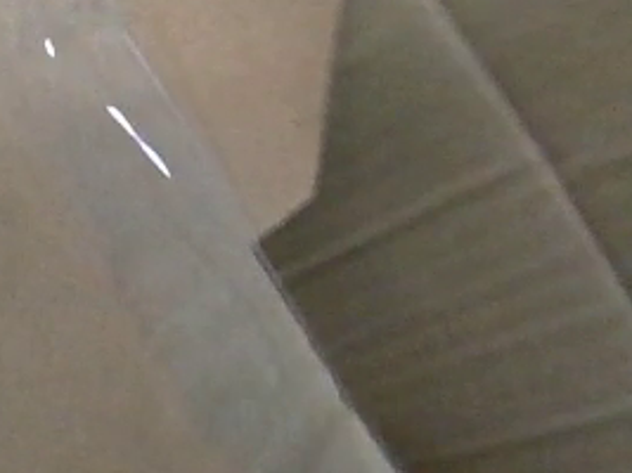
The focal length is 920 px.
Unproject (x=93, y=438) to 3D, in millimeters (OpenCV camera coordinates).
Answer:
(-25, 23, 100)

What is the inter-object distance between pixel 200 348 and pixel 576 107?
3.29 inches

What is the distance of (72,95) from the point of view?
0.116 metres

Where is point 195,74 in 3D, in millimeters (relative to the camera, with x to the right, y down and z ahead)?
(-18, -23, 135)

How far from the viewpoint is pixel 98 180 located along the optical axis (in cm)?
11.4

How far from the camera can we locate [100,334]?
10.5 centimetres

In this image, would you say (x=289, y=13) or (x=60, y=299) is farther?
(x=289, y=13)

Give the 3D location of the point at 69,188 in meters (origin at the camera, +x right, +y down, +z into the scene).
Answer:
(-0.030, -0.006, 0.110)

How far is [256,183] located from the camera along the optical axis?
0.136 m

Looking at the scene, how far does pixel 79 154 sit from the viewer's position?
0.113 m

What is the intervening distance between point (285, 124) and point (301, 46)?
0.015 m

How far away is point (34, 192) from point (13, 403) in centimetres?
2.5

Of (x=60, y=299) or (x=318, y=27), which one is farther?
(x=318, y=27)

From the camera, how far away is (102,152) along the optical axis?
0.116 m

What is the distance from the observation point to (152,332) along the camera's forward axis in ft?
0.363

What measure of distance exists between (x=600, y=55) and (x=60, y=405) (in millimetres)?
105

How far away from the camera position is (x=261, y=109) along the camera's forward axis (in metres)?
0.142

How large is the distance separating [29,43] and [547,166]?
9.7 centimetres

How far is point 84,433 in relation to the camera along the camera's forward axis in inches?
3.93

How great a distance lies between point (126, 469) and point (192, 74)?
60mm
